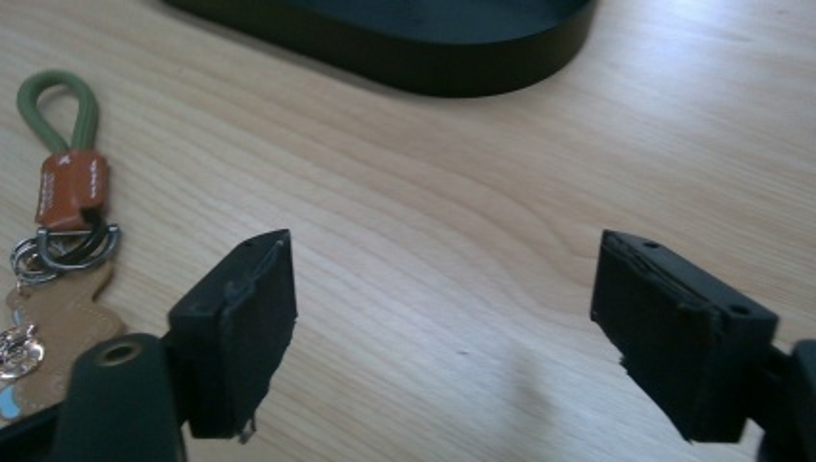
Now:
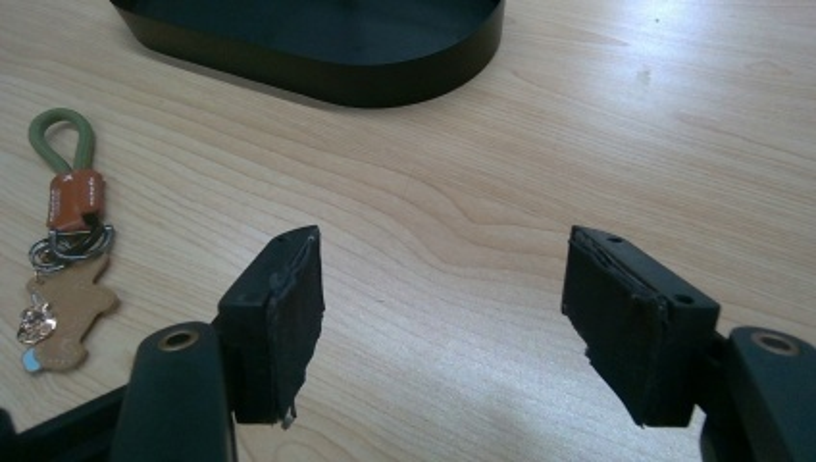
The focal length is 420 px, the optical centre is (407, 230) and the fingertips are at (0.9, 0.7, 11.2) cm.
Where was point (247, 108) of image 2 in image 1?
[286, 86]
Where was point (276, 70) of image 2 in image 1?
[324, 41]
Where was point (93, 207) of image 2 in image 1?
[95, 200]
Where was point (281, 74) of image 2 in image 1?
[330, 47]
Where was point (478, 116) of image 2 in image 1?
[570, 117]
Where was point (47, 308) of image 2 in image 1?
[32, 332]
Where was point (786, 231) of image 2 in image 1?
out of view
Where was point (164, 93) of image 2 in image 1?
[184, 59]
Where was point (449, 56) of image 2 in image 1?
[539, 42]
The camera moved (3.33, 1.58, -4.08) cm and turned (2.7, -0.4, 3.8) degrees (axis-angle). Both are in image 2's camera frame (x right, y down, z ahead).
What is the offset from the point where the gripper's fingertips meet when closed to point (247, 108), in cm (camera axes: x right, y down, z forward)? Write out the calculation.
In image 1: (286, 86)
Lens distortion: small
Without the rotation = (286, 86) rotated by (-2.7, 0.4, -3.8) degrees = (282, 116)
Disparity in x = 282 - 247 = 35 px
Pixels from centre = 282 - 407 = -125 px
Depth = (focal length * move right - pixels from centre * move ahead) / disparity = (420 * 3.33 - (-125) * (-4.08)) / 35 = (1398.6 - 510) / 35 = 888.6 / 35 = 25.4 cm
Right of the camera = (x - centre x) * depth / focal length = (247 - 407) * 25.4 / 420 = -9.7 cm
Down from the camera = (y - centre y) * depth / focal length = (108 - 230) * 25.4 / 420 = -7.4 cm
From the fingertips = (right, down, depth) - fingertips = (-9.7, -7.4, 25.4) - (0.9, 0.7, 11.2) = (-10.6, -8.1, 14.2) cm
Would closing now pinch that exact spot? no
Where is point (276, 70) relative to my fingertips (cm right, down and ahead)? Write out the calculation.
In image 1: (324, 41)
Lens distortion: small
Without the rotation = (324, 41) rotated by (-2.7, 0.4, -3.8) degrees = (317, 70)
Disparity in x = 317 - 276 = 41 px
Pixels from centre = 317 - 407 = -90 px
Depth = (focal length * move right - pixels from centre * move ahead) / disparity = (420 * 3.33 - (-90) * (-4.08)) / 41 = (1398.6 - 367.2) / 41 = 1031.4 / 41 = 25.2 cm
Right of the camera = (x - centre x) * depth / focal length = (276 - 407) * 25.2 / 420 = -7.9 cm
Down from the camera = (y - centre y) * depth / focal length = (70 - 230) * 25.2 / 420 = -9.6 cm
From the fingertips = (right, down, depth) - fingertips = (-7.9, -9.6, 25.2) - (0.9, 0.7, 11.2) = (-8.8, -10.3, 14.0) cm
Would closing now pinch that exact spot? no
